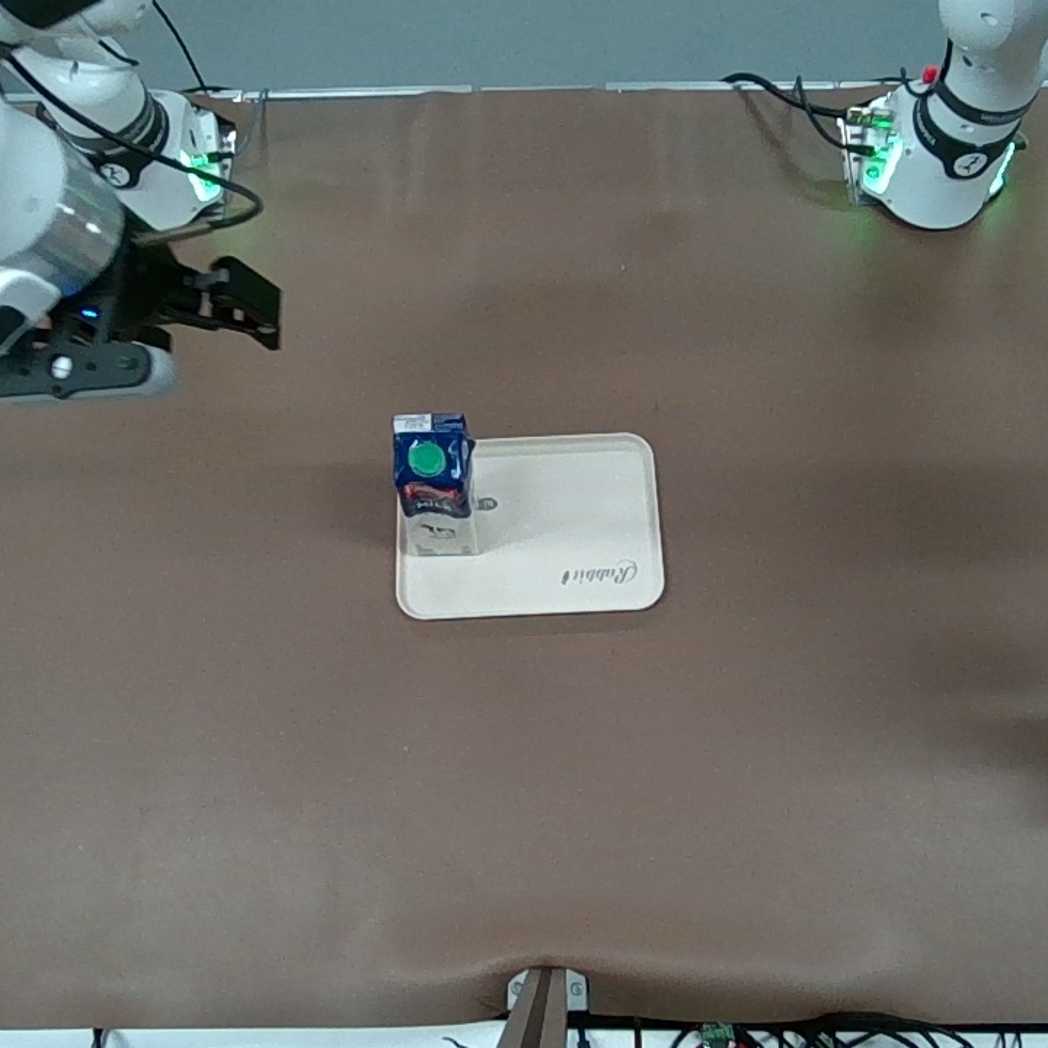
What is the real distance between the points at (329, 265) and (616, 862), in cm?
82.4
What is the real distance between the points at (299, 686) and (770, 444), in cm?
62.1
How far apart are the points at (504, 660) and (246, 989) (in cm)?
42.0
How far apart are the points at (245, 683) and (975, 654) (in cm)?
81.6
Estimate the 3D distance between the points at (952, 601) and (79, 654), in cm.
99.3
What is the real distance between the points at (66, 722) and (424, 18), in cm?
206.1
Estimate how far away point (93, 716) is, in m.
1.064
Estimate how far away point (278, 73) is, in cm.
241.3
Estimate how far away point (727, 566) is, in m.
1.106
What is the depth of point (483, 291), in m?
1.233
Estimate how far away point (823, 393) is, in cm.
118.4
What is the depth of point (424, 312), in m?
1.236
